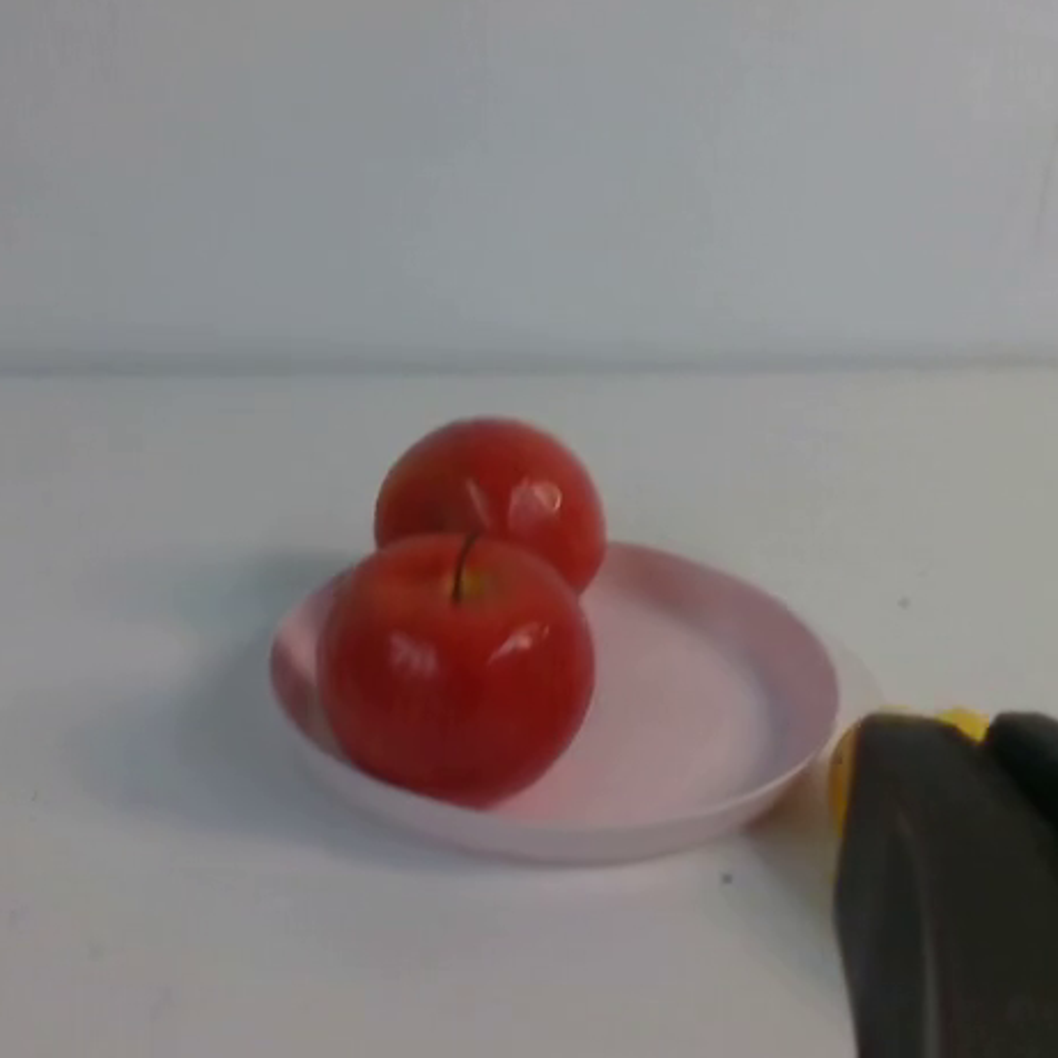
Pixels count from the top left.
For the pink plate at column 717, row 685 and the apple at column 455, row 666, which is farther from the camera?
The pink plate

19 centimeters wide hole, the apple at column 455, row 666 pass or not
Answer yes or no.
Yes

